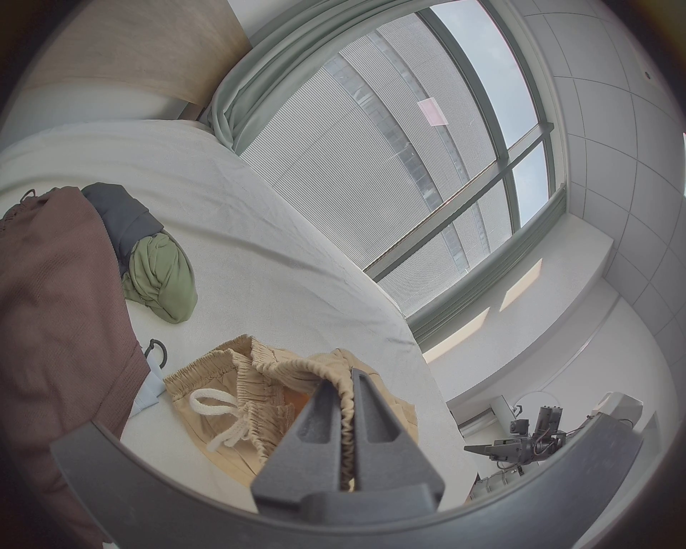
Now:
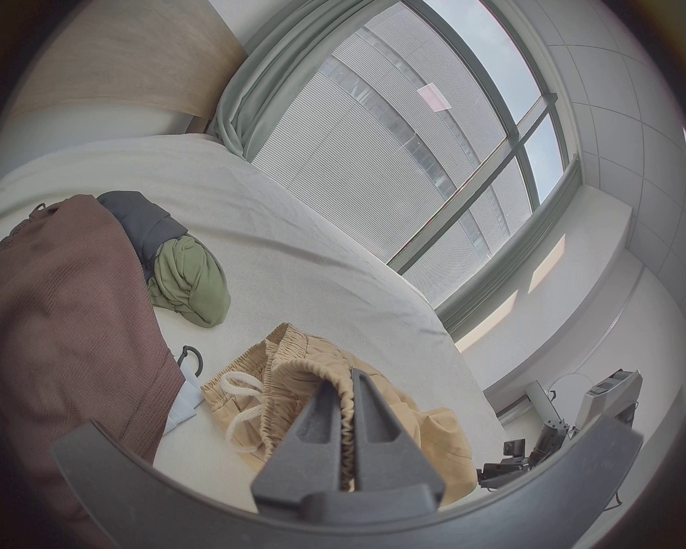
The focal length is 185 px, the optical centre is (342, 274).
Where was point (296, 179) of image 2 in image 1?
[282, 177]
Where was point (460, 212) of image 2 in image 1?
[443, 225]
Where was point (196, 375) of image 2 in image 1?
[160, 367]
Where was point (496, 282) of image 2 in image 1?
[469, 298]
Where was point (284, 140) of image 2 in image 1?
[275, 137]
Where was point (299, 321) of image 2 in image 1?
[263, 323]
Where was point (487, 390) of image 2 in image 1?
[450, 402]
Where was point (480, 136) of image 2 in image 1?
[469, 156]
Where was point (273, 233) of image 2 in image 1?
[249, 233]
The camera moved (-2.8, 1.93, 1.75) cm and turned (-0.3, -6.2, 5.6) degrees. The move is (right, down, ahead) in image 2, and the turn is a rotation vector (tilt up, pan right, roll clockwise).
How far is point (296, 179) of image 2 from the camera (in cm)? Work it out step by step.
Same point in image 1: (282, 177)
Lens distortion: too large to triangulate
Estimated depth ≈ 106.6 cm
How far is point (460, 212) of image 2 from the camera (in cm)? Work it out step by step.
Same point in image 1: (443, 225)
Lens distortion: too large to triangulate
Estimated depth ≈ 123.8 cm
